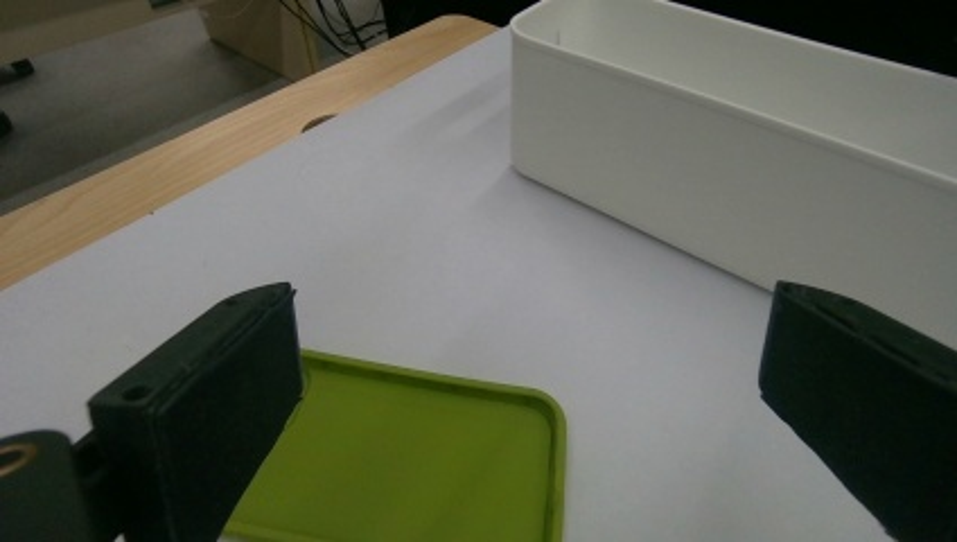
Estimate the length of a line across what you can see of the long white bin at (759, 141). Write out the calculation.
Physical size ≈ 13.0 cm
Edge pixels: (712, 264), (774, 32)
Size in pixels = √((774 − 712)² + (264 − 32)²) = 240 px
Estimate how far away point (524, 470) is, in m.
0.197
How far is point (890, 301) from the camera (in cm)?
22.3
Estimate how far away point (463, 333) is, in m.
0.243
